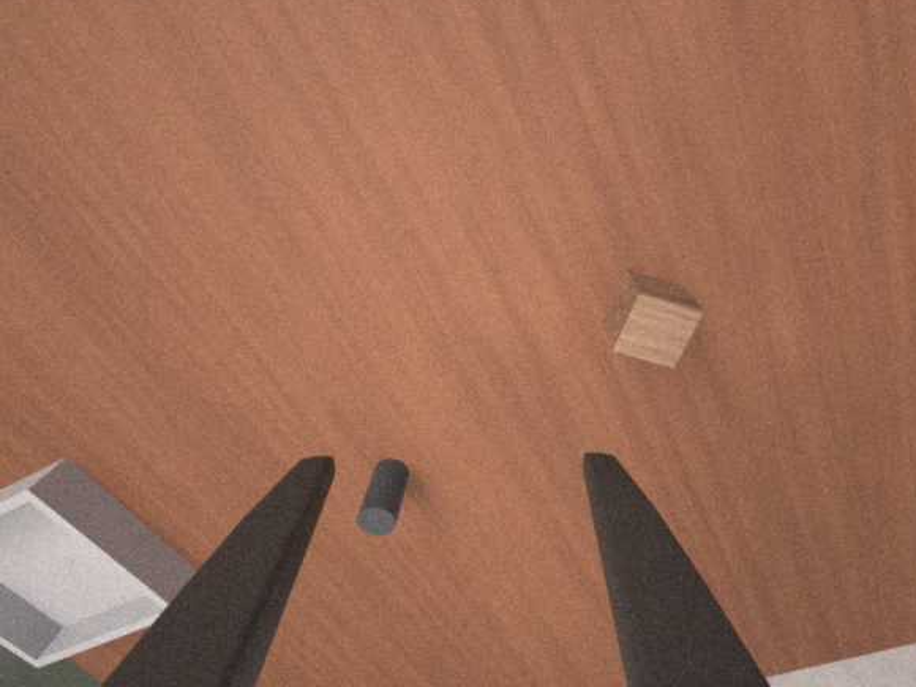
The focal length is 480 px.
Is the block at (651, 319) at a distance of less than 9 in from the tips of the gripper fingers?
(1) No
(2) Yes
2
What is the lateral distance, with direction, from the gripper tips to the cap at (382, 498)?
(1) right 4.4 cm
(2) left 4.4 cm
2
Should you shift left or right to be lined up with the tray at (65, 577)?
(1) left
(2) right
1
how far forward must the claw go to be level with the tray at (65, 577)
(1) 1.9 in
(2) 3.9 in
2
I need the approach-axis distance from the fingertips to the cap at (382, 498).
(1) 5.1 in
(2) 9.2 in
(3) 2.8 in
3
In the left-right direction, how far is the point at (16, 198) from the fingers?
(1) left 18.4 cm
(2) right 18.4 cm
1
